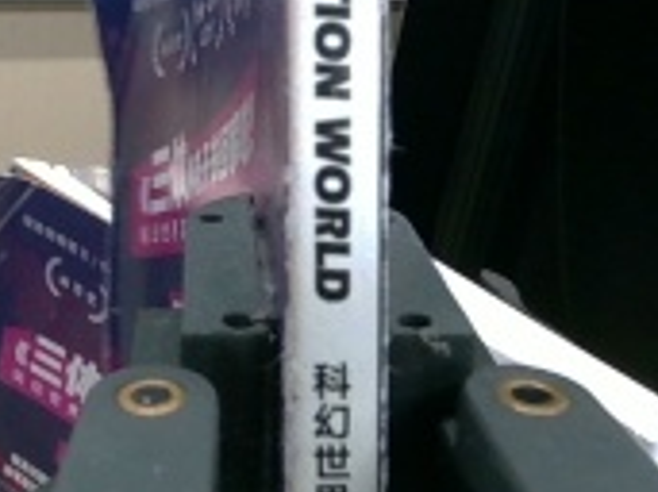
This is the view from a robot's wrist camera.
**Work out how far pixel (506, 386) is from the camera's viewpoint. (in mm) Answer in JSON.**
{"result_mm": 78}

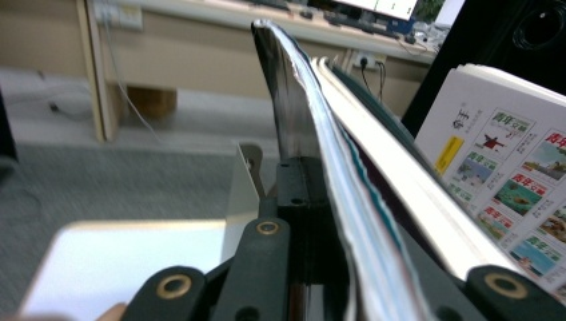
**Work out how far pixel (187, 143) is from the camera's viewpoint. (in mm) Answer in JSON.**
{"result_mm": 1643}

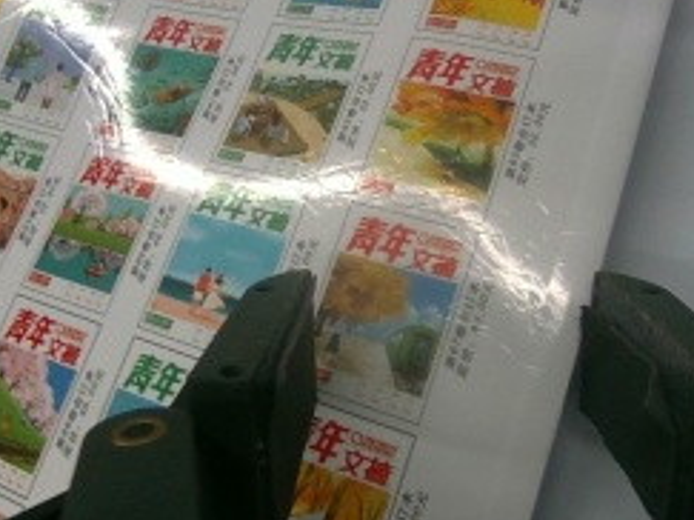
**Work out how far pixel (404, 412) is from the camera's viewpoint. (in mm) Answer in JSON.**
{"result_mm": 94}

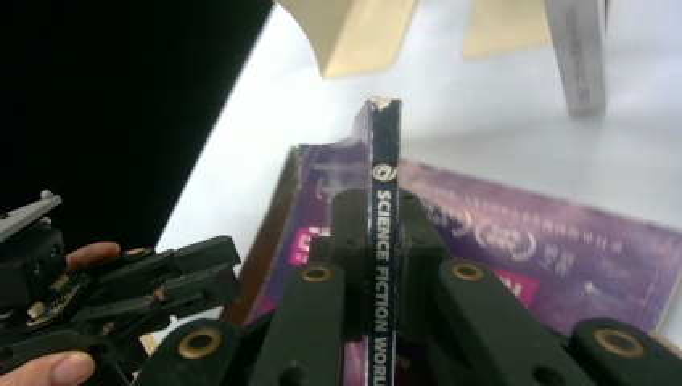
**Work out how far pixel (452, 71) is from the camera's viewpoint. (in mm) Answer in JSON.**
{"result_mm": 248}

